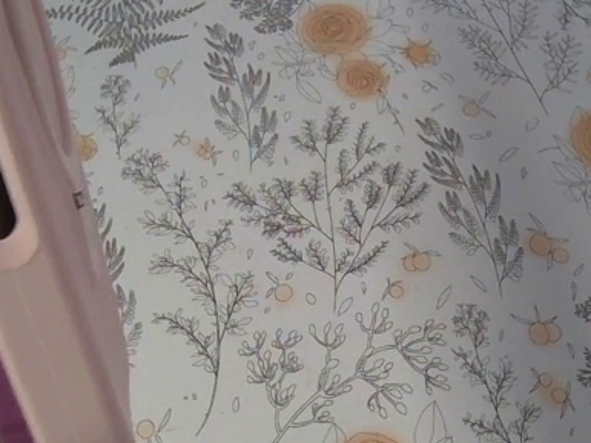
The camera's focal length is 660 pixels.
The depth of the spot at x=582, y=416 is 0.281 meters.
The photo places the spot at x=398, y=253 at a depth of 0.328 meters.
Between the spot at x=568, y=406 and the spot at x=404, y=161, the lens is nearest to the spot at x=568, y=406.
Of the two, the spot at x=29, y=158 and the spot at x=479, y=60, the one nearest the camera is the spot at x=29, y=158.
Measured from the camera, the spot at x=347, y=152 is 0.360 meters away.
